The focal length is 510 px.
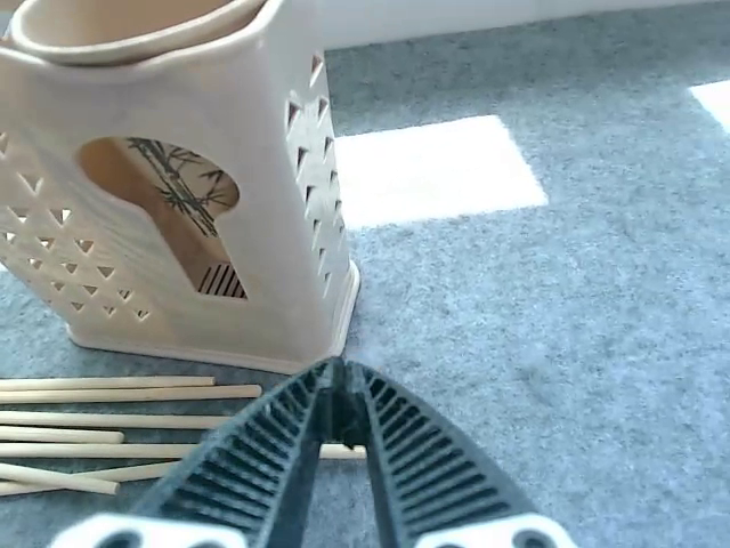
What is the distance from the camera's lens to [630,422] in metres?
0.219

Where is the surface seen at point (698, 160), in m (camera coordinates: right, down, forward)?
(0.197, -0.070, 0.317)

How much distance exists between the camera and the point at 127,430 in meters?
0.228

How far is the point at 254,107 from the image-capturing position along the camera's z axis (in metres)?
0.130

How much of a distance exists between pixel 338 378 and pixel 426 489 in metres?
0.040

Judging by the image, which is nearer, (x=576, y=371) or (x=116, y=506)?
(x=116, y=506)

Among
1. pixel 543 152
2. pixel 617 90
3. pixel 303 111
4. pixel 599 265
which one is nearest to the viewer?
pixel 303 111

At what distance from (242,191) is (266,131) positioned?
21 mm

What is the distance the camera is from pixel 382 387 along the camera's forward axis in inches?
4.55

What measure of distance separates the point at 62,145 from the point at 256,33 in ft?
0.226

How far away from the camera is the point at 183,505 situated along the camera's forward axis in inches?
3.15

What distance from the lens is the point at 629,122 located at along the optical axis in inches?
13.50

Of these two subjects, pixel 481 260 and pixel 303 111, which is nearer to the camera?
pixel 303 111

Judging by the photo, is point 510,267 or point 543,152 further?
point 543,152

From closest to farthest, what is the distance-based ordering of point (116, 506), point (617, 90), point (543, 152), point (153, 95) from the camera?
point (153, 95) < point (116, 506) < point (543, 152) < point (617, 90)

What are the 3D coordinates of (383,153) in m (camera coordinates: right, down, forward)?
(0.003, -0.079, 0.337)

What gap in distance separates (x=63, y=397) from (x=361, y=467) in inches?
5.54

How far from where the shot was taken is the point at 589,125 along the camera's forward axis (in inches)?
13.52

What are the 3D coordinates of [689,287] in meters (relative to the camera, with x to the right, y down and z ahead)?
(0.157, 0.006, 0.260)

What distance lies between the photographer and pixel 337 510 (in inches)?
8.01

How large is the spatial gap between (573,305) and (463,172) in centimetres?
11.1

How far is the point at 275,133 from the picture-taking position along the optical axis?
14.0 cm

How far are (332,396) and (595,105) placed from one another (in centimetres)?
32.3
